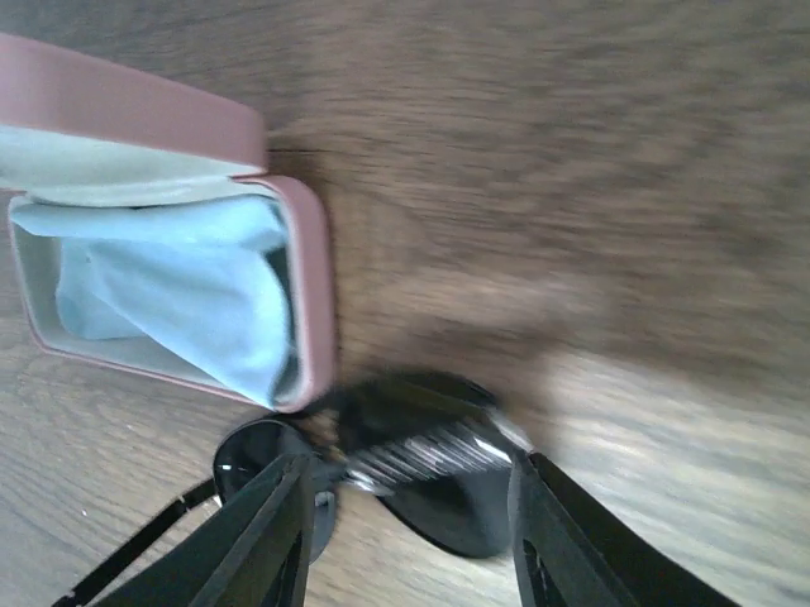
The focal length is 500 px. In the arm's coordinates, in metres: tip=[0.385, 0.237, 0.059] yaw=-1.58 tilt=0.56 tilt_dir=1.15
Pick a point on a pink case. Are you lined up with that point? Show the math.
Pink case: at (99, 133)
Where the gripper would land: (484, 408)
Gap right in the image ≈ -0.051 m
Gap up in the image ≈ 0.065 m
Image right, in the arm's axes = (cos(yaw), sin(yaw)) = (cos(-1.58), sin(-1.58)) = (-0.009, -1.000)
Image up, in the arm's axes = (-sin(yaw), cos(yaw)) = (1.000, -0.009)
Move = gap right × image right + gap up × image up = -0.051 × (-0.009, -1.000) + 0.065 × (1.000, -0.009) = (0.065, 0.050) m
Target = tip + move = (0.385, 0.237) + (0.065, 0.050) = (0.450, 0.287) m
Length of the move = √(0.065² + 0.050²) = 0.082 m
Lined up (within 0.02 m)? 0.082 ≥ 0.02, so no
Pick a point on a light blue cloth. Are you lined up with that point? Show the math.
Light blue cloth: at (181, 275)
Where the gripper would land: (484, 408)
Gap right in the image ≈ -0.106 m
Gap up in the image ≈ 0.027 m
Image right, in the arm's axes = (cos(yaw), sin(yaw)) = (cos(-1.58), sin(-1.58)) = (-0.009, -1.000)
Image up, in the arm's axes = (-sin(yaw), cos(yaw)) = (1.000, -0.009)
Move = gap right × image right + gap up × image up = -0.106 × (-0.009, -1.000) + 0.027 × (1.000, -0.009) = (0.028, 0.106) m
Target = tip + move = (0.385, 0.237) + (0.028, 0.106) = (0.413, 0.343) m
Length of the move = √(0.028² + 0.106²) = 0.110 m
Lined up (within 0.02 m)? 0.110 ≥ 0.02, so no
